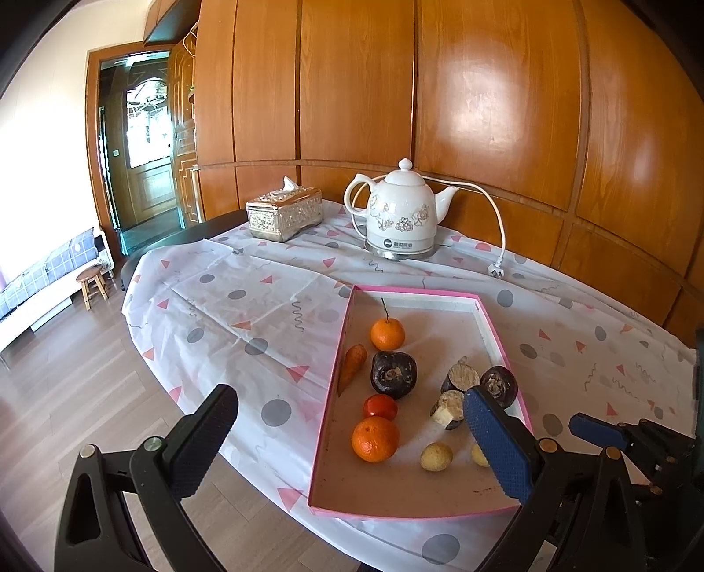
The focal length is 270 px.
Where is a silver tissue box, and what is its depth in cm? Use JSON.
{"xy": [284, 216], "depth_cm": 58.2}
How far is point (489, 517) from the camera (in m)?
0.151
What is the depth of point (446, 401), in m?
0.227
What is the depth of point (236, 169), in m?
0.939
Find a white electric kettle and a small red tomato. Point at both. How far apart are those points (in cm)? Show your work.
White electric kettle: pixel (399, 210), depth ≈ 47.8 cm
Small red tomato: pixel (381, 407), depth ≈ 22.7 cm
Difference in the image plane ≈ 27.6 cm
Depth difference = 47.8 - 22.7 = 25.1 cm
Distance = √(difference in the image plane² + depth difference²) = √(27.6² + 25.1²) = 37.3 cm
